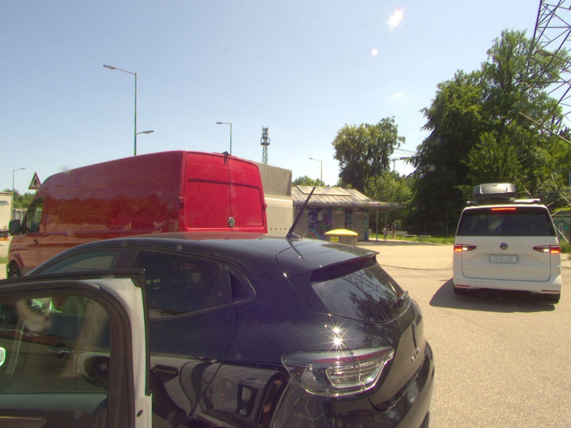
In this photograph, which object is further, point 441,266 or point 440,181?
point 440,181

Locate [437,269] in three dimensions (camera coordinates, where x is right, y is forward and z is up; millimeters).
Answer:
(5318, 12432, -1836)

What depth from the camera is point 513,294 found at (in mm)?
7726

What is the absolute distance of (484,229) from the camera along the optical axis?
715 cm

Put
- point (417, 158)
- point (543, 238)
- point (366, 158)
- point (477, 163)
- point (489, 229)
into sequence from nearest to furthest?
1. point (543, 238)
2. point (489, 229)
3. point (477, 163)
4. point (417, 158)
5. point (366, 158)

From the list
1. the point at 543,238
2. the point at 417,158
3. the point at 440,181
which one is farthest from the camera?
the point at 417,158

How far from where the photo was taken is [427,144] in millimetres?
52244

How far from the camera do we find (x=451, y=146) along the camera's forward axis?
52054 mm

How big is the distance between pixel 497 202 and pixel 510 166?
91.7 ft

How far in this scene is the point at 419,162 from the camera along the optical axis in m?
53.1

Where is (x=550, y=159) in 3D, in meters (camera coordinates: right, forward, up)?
(39.88, 54.03, 7.83)

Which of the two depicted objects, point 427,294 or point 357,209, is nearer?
point 427,294

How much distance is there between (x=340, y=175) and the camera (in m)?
64.6

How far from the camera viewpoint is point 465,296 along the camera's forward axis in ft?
25.4

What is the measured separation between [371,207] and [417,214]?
106ft

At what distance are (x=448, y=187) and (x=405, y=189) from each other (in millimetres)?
24607

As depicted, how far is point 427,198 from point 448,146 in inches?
291

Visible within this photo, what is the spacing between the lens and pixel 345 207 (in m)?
28.4

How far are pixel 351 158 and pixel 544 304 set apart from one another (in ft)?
190

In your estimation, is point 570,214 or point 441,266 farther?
point 570,214

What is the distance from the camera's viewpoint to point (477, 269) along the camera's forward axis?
700 cm

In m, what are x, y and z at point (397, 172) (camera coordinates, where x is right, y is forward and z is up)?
(20.81, 66.20, 7.17)

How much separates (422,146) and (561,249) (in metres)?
52.7
